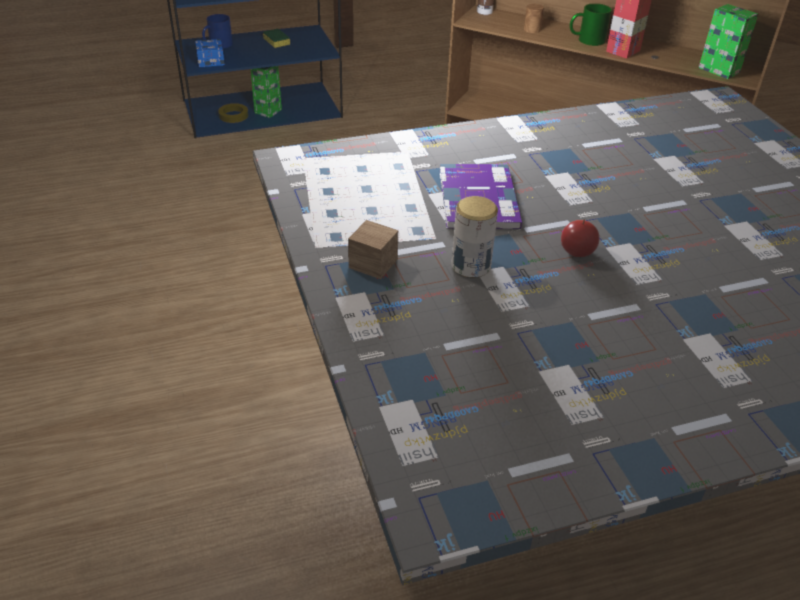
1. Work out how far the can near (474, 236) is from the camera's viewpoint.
Approx. 1.28 meters
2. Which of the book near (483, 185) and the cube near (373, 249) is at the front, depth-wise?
The cube
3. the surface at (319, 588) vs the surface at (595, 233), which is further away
The surface at (319, 588)
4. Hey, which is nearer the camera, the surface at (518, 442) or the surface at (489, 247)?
The surface at (518, 442)
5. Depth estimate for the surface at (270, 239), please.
Approx. 2.54 meters
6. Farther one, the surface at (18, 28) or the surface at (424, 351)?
The surface at (18, 28)
